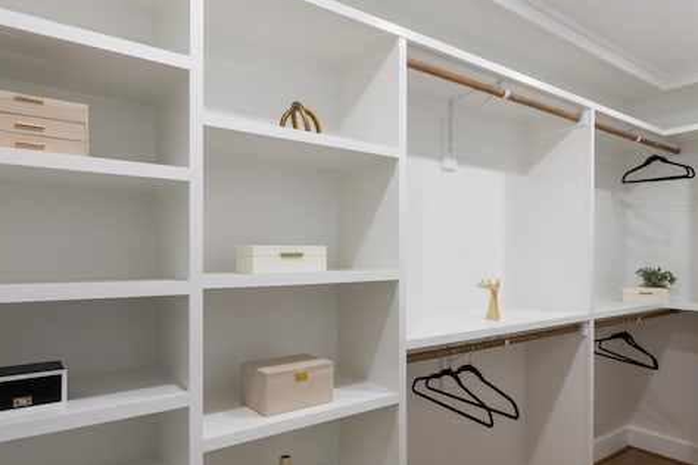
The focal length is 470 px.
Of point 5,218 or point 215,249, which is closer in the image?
point 5,218

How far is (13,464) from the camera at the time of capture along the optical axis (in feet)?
4.03

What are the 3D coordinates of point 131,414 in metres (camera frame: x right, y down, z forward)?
(-0.51, 0.43, 1.09)

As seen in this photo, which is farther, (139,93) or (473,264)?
(473,264)

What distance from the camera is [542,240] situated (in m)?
2.48

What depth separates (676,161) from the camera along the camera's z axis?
10.1ft

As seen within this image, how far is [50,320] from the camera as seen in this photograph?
1.31 m

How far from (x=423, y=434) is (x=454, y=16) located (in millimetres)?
1958

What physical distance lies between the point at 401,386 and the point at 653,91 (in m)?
2.91

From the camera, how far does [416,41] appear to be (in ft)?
5.39

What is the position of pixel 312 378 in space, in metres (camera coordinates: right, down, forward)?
(-0.11, 0.45, 1.41)

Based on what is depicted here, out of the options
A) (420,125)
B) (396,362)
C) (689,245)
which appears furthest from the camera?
(689,245)

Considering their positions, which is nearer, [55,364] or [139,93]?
[55,364]

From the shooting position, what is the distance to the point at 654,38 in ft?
8.25

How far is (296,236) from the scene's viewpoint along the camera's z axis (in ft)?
5.77

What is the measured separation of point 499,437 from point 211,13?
2.38m

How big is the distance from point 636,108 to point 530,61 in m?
1.24

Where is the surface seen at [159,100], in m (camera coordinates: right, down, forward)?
(-0.56, -0.39, 1.44)

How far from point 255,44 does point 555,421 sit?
2.30m

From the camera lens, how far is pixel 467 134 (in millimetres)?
2370

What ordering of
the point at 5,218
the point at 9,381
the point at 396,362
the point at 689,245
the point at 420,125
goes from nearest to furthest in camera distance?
the point at 9,381
the point at 5,218
the point at 396,362
the point at 420,125
the point at 689,245

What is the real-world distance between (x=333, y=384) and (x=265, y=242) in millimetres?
553

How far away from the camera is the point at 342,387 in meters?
1.59
